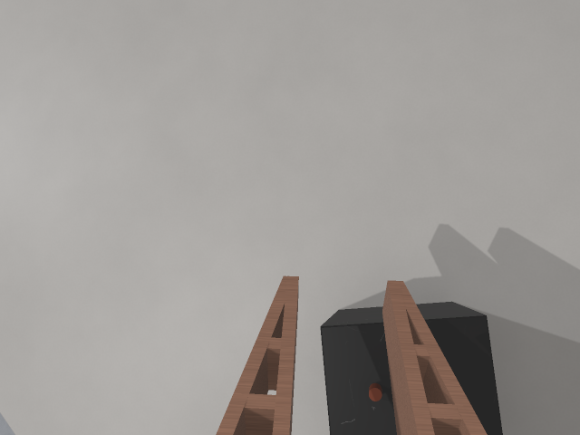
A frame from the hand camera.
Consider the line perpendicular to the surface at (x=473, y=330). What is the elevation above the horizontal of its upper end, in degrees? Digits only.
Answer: 90
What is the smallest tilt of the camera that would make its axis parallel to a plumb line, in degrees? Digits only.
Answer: 13
